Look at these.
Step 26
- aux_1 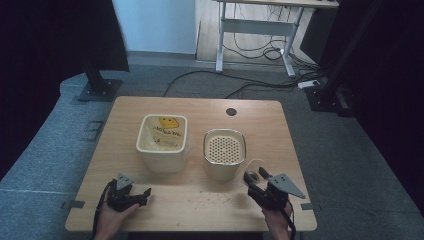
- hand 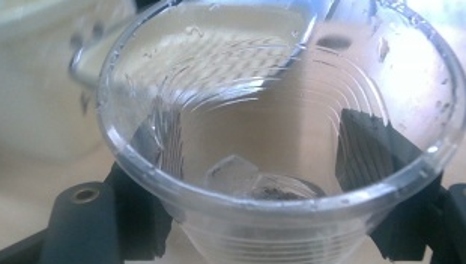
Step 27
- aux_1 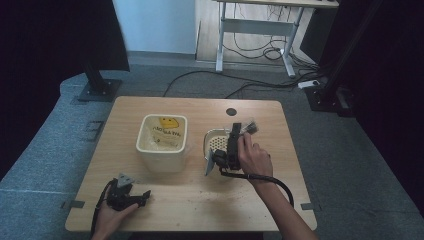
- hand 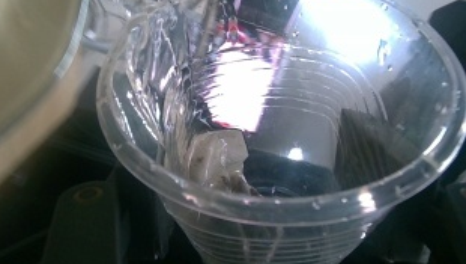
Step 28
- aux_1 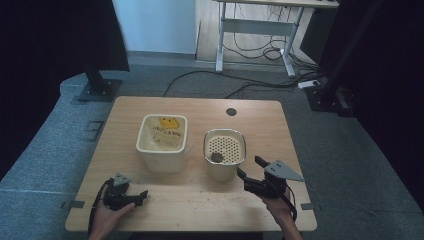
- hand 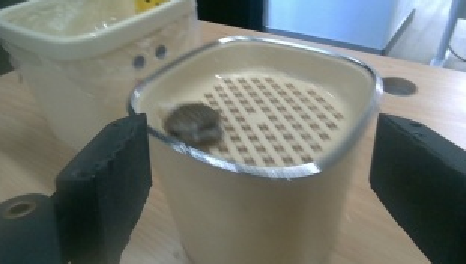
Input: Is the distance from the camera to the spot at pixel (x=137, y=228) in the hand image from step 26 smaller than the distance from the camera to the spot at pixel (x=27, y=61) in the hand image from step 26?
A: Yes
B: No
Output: A
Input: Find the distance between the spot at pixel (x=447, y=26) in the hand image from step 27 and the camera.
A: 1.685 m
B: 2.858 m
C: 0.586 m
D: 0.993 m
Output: A
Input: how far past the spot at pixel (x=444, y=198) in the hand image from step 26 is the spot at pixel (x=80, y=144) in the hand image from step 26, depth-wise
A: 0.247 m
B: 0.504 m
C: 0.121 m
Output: A
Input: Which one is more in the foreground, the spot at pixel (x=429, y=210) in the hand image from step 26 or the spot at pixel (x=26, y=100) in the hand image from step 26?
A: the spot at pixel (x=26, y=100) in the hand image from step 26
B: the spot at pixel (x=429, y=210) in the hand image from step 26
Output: B
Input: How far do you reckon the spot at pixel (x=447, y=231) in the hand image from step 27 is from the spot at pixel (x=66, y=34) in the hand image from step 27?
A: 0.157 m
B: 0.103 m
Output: A
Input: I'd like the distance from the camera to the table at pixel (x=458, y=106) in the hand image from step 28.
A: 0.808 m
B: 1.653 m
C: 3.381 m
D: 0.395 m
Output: D
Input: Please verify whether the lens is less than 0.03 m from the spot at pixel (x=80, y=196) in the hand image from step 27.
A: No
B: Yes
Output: A
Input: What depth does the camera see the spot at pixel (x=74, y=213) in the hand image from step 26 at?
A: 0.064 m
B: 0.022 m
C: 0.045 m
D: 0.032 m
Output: A
